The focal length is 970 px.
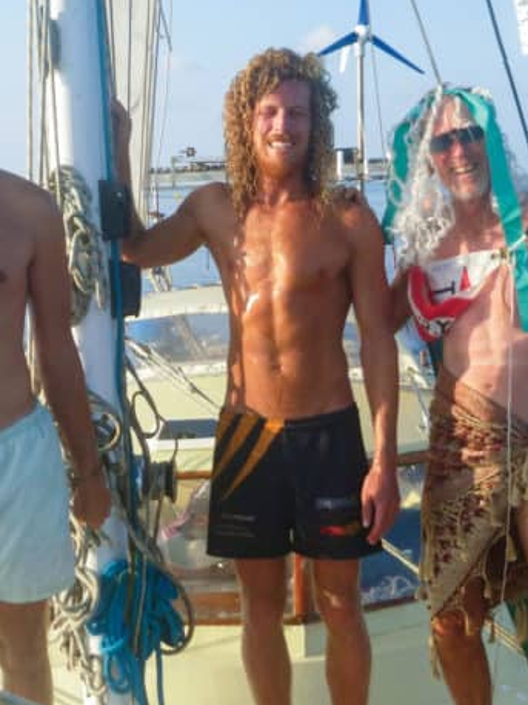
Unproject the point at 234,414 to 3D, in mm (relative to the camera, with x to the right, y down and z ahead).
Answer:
(-85, 177, 2851)

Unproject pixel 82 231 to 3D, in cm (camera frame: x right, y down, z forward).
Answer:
(-47, -31, 247)

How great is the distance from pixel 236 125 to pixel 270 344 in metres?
0.64

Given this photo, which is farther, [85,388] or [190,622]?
[190,622]

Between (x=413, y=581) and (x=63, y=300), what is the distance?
94.1 inches

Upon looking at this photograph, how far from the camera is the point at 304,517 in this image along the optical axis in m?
2.80

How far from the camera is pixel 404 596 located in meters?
4.15

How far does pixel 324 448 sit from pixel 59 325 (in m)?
0.84

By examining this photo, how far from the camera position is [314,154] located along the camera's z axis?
8.91 feet

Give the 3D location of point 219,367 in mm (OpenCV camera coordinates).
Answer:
(-252, 74, 5484)

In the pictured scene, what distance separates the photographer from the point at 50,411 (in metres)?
2.48

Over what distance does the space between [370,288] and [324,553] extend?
766mm

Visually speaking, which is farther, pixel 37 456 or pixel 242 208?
pixel 242 208

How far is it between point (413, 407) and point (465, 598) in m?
2.24

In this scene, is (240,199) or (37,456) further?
(240,199)

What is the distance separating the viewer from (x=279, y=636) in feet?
9.65

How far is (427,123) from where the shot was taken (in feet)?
8.84

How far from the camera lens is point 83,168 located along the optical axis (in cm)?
252

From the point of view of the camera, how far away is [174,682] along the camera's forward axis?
12.4ft

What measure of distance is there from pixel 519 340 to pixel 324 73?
936 millimetres

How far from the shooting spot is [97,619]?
2.69 m
